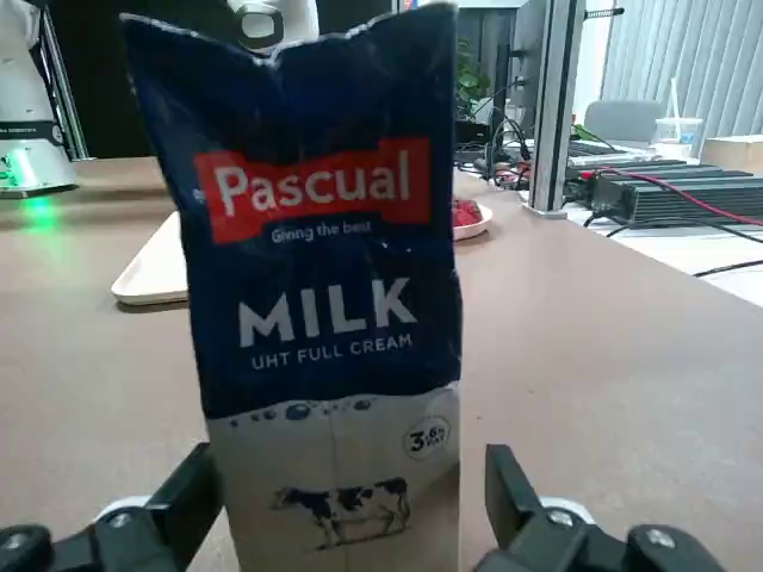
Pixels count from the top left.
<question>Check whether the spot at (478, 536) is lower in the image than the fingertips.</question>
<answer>yes</answer>
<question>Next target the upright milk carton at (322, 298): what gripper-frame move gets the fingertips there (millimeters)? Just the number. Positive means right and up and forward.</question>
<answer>(-6, 57, -37)</answer>
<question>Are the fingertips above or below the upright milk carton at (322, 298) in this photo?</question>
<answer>below</answer>
